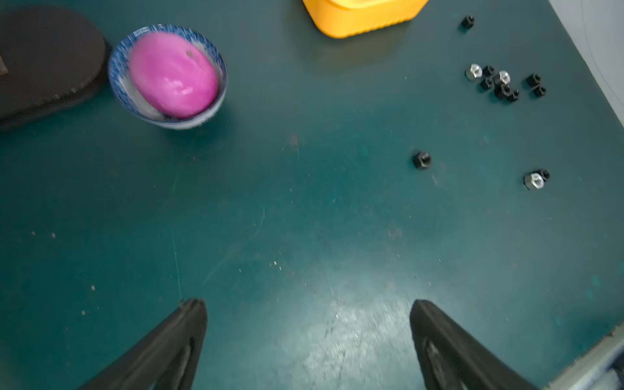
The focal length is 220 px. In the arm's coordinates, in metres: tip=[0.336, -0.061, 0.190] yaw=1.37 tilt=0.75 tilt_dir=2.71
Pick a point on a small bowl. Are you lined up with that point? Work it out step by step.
Small bowl: pixel (128, 96)
Where the gripper would land if lowered vertically: (278, 272)
Offset right in the picture ≈ -0.168 m
Offset up in the picture ≈ 0.172 m
Picture right, in the arm's axes = (cos(yaw), sin(yaw)) = (cos(1.37), sin(1.37)) = (0.199, 0.980)
Picture up, in the arm's axes = (-sin(yaw), cos(yaw)) = (-0.980, 0.199)
Move = offset right × picture right + offset up × picture up = -0.168 × (0.199, 0.980) + 0.172 × (-0.980, 0.199) = (-0.202, -0.130) m
Target = tip + move = (0.336, -0.061) + (-0.202, -0.130) = (0.134, -0.191) m
Distance to move = √((-0.202)² + (-0.130)²) = 0.240 m
Lined up (within 0.02 m)? 0.240 ≥ 0.02, so no
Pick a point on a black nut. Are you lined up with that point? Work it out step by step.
Black nut: pixel (423, 160)
Where the gripper would land if lowered vertically: (278, 272)
Offset right in the picture ≈ 0.215 m
Offset up in the picture ≈ 0.148 m
Picture right, in the arm's axes = (cos(yaw), sin(yaw)) = (cos(1.37), sin(1.37)) = (0.199, 0.980)
Picture up, in the arm's axes = (-sin(yaw), cos(yaw)) = (-0.980, 0.199)
Move = offset right × picture right + offset up × picture up = 0.215 × (0.199, 0.980) + 0.148 × (-0.980, 0.199) = (-0.102, 0.240) m
Target = tip + move = (0.336, -0.061) + (-0.102, 0.240) = (0.234, 0.179) m
Distance to move = √((-0.102)² + 0.240²) = 0.261 m
Lined up (within 0.02 m)? 0.261 ≥ 0.02, so no
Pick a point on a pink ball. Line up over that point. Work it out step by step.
Pink ball: pixel (172, 71)
Where the gripper would land if lowered vertically: (278, 272)
Offset right in the picture ≈ -0.115 m
Offset up in the picture ≈ 0.182 m
Picture right, in the arm's axes = (cos(yaw), sin(yaw)) = (cos(1.37), sin(1.37)) = (0.199, 0.980)
Picture up, in the arm's axes = (-sin(yaw), cos(yaw)) = (-0.980, 0.199)
Move = offset right × picture right + offset up × picture up = -0.115 × (0.199, 0.980) + 0.182 × (-0.980, 0.199) = (-0.201, -0.076) m
Target = tip + move = (0.336, -0.061) + (-0.201, -0.076) = (0.135, -0.137) m
Distance to move = √((-0.201)² + (-0.076)²) = 0.215 m
Already lined up (within 0.02 m)? 0.215 ≥ 0.02, so no
